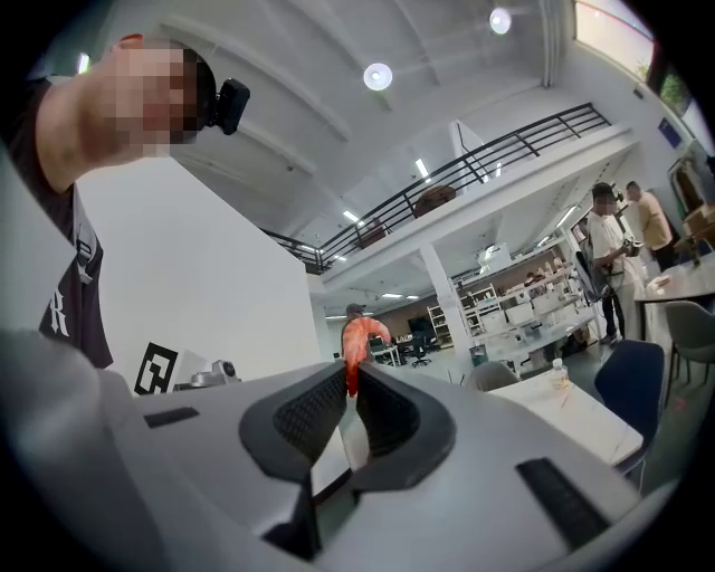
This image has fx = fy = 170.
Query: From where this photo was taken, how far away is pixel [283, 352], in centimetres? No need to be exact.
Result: 108 centimetres
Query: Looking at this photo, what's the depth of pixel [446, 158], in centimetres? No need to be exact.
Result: 415 centimetres
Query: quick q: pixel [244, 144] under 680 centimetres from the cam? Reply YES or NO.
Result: YES
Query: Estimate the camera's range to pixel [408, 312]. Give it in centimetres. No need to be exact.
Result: 683 centimetres
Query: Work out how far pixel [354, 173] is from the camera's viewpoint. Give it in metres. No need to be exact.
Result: 4.22 metres
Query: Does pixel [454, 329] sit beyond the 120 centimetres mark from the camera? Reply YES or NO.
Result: YES
